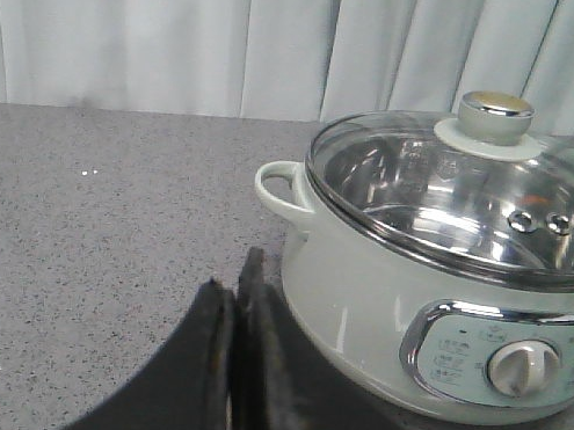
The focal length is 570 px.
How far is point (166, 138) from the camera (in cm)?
73.1
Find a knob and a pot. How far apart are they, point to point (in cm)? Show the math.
Knob: pixel (522, 367), depth ≈ 32.2 cm
Pot: pixel (447, 263), depth ≈ 31.9 cm
Offset in the image plane ≈ 7.3 cm
Depth offset = 32.2 - 31.9 = 0.3 cm
Straight-line distance = √(offset in the image plane² + depth offset²) = √(7.3² + 0.3²) = 7.3 cm
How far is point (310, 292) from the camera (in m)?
0.399
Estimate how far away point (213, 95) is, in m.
0.789
